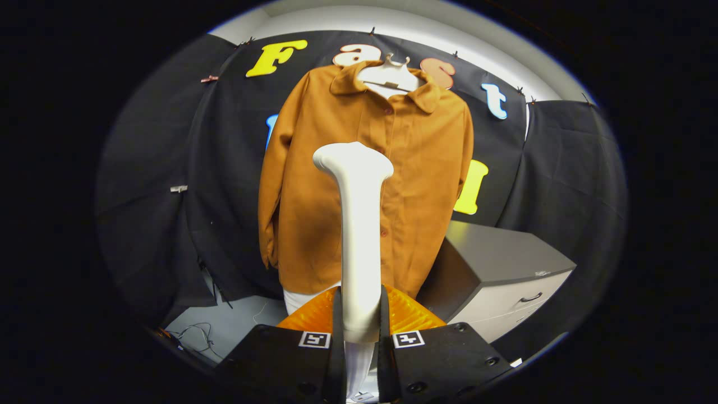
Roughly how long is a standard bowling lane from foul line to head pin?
About 18 metres (60 feet)
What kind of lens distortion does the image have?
Fisheye, with dark edges
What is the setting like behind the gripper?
It is an indoor space draped with black cloth, with a grey and white cabinet to the right.
From the camera, how far is the point near column 247, row 320?
83.1 cm.
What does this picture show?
A gripper holds a white, rod-like object with a flared top in front of a brown collared shirt hanging against a black cloth backdrop with colourful letters.
